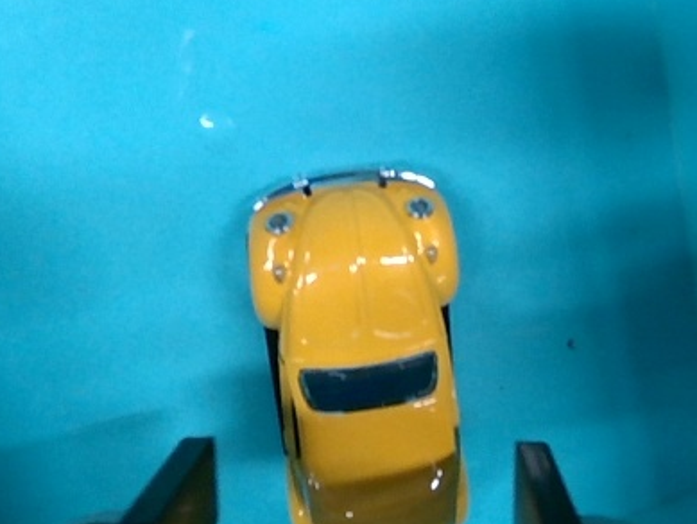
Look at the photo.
Operator: How far do you reckon the spot at 429,358 is from the spot at 488,293? I need it in centimeters.
Robot: ~4.2 cm.
Operator: How far do you reckon the spot at 568,377 is from the spot at 34,307? I need it in centimeters.
Robot: ~14.5 cm.
Operator: How far do you reckon the spot at 113,422 is from the spot at 31,153? I need it in centimeters.
Robot: ~7.3 cm.
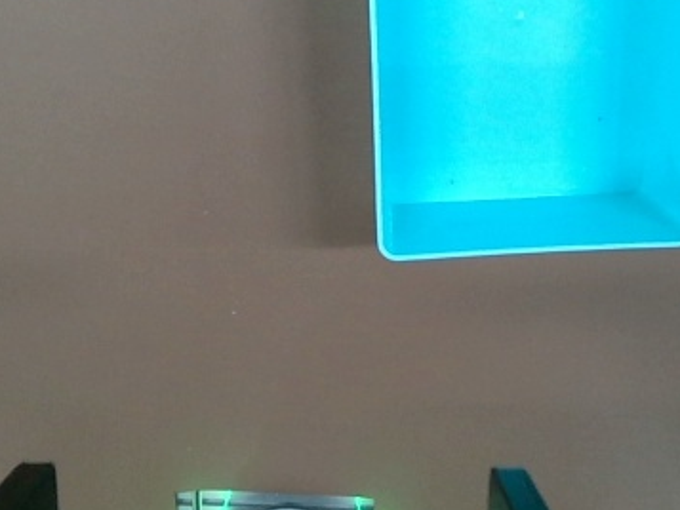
Operator: How far do you reckon the spot at 277,411 is from the spot at 79,204? I need it in centimeters.
Robot: ~26.5 cm.
Operator: How far do you reckon the spot at 153,282 is from the spot at 480,274? I need it in centimeters.
Robot: ~29.2 cm.
Operator: How far do you reckon the spot at 250,284 is from the spot at 637,271? I need it in centimeters.
Robot: ~34.4 cm.
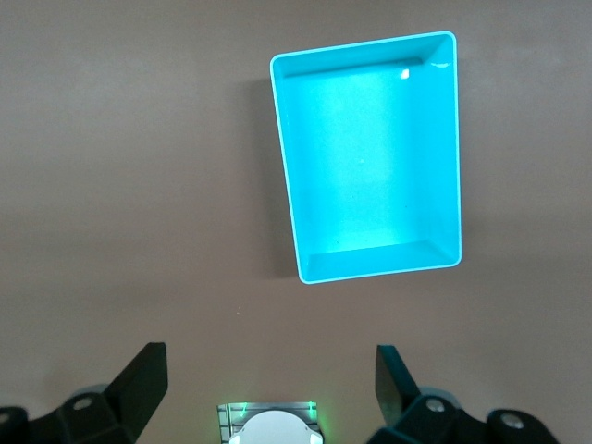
Operator: How far do you reckon the spot at 418,108 is from the spot at 69,133? I need it in centimeters.
Robot: ~57.1 cm.
Operator: How far do you reckon the spot at 113,17 is from the spot at 220,25? I need it in centimeters.
Robot: ~16.5 cm.
Operator: How far do you reckon the spot at 561,277 is from the spot at 521,42? I need it in centimeters.
Robot: ~41.1 cm.
